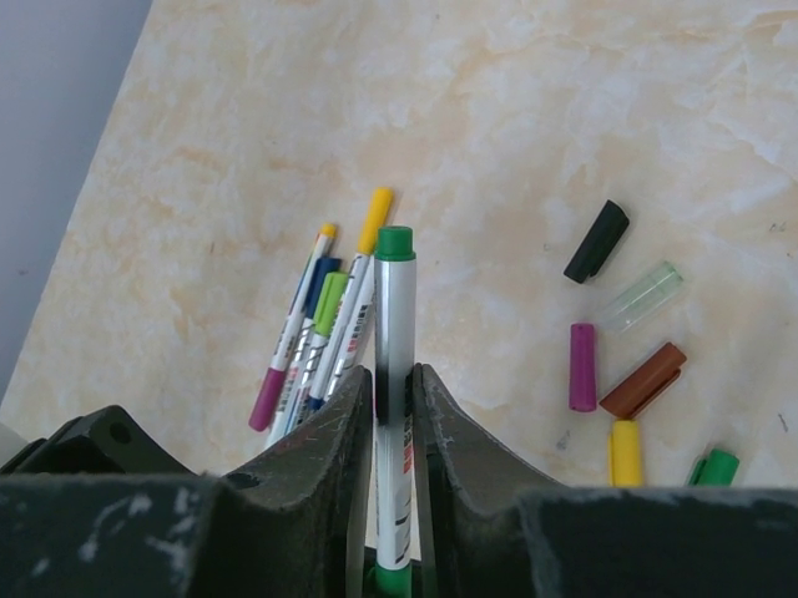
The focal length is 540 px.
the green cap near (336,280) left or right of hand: left
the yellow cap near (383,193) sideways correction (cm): left by 1.0
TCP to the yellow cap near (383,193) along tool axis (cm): 18.0
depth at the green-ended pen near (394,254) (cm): 13.0
